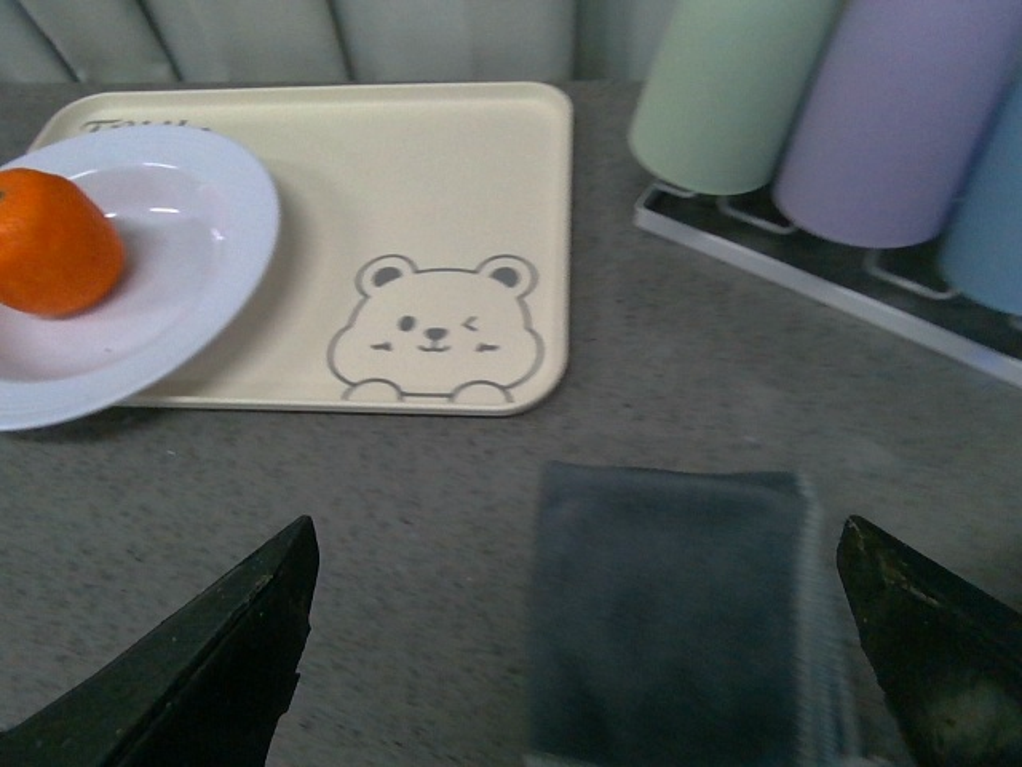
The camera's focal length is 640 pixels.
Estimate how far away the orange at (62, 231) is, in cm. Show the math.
Real size ≈ 7.5 cm
Endpoints: (62, 176), (62, 315)
Size in the image = 315 - 176 = 139 px
Distance = focal length * real size / size in the image = 640 * 7.5 / 139 = 34.5 cm
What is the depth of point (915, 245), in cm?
31.7
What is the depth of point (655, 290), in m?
0.36
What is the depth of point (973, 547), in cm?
27.2
